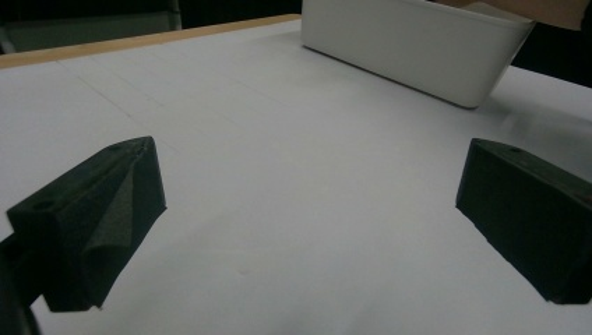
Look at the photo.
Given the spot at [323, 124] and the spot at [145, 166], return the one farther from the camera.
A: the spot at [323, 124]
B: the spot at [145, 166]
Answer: A
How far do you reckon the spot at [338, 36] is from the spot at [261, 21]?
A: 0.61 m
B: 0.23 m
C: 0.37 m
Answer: B
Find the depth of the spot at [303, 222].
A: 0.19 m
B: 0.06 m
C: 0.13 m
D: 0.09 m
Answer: A
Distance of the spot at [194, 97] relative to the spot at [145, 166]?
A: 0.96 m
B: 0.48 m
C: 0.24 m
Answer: C
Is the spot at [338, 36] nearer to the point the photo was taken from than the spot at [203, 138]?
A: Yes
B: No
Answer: B
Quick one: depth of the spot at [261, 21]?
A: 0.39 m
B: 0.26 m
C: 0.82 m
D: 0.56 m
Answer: D
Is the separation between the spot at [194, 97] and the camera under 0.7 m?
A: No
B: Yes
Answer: B
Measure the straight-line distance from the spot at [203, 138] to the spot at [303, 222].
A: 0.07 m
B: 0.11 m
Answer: B
